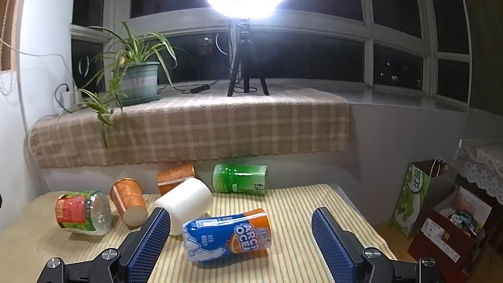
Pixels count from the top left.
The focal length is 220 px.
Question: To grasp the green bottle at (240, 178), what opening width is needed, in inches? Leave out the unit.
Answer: 2.4

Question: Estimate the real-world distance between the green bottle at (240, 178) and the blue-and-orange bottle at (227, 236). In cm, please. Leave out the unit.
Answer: 18.0

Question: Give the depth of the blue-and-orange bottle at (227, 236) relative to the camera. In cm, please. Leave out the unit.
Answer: 27.1

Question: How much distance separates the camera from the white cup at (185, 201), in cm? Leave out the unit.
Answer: 33.5

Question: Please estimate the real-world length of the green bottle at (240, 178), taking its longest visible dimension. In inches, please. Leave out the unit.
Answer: 4.4

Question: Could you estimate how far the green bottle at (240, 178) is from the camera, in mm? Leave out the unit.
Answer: 440

